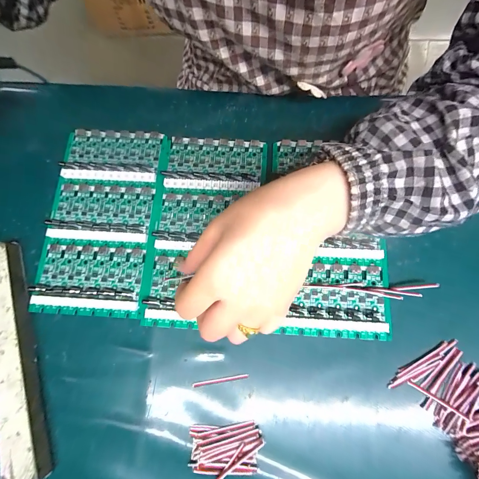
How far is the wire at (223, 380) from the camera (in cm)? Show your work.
Opposite edges: (191, 385), (248, 375)
Actual size ≈ 5.0 cm
Size in the image = √((248 - 191)² + (385 - 375)²) = 58 px
Focal length ≈ 260 px
Depth = focal length × actual size / size in the image = 260 × 5.0 / 58 = 22.4 cm
